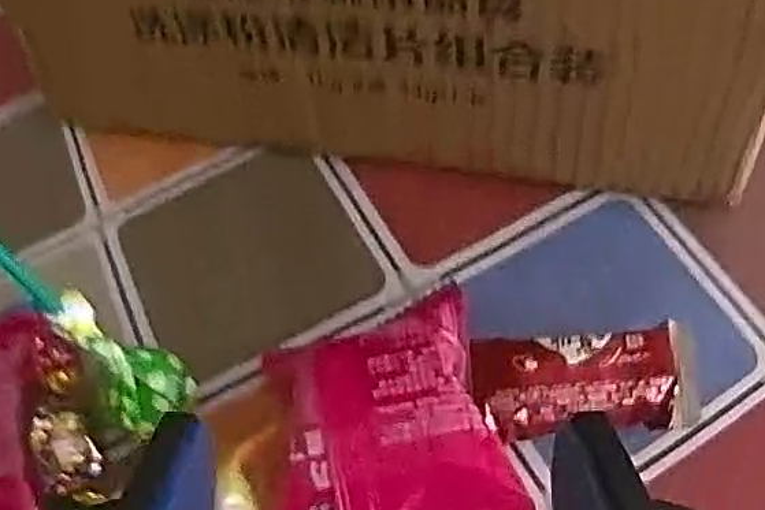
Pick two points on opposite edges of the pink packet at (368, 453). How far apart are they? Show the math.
Physical size: about 5.2 cm
Edges: (259, 492), (485, 413)
Apparent size = sqrt((485 - 259)^2 + (492 - 413)^2) = 239 px
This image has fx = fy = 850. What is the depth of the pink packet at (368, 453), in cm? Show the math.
Depth = focal length * physical size / apparent size = 850 * 5.2 / 239 = 18.5 cm
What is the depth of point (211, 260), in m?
0.249
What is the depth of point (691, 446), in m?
0.197
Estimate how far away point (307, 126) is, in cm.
25.4
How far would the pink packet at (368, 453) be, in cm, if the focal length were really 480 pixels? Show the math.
Depth = focal length * physical size / apparent size = 480 * 5.2 / 239 = 10.4 cm
